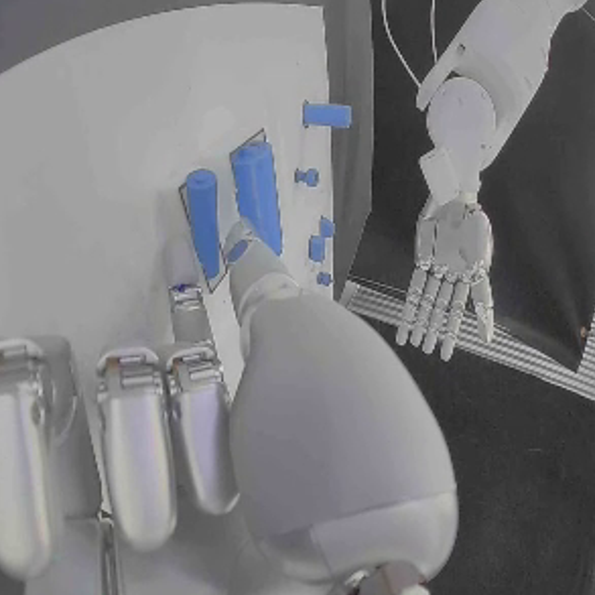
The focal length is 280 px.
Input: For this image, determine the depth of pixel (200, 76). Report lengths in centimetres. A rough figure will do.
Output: ~13 centimetres
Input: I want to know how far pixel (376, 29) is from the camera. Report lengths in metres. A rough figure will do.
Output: ~0.60 metres
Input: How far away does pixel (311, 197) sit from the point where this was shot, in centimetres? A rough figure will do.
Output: ~30 centimetres
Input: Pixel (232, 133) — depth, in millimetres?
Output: ~162 millimetres
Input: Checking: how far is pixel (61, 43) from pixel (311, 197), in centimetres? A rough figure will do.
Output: ~26 centimetres
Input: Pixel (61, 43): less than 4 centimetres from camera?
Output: No
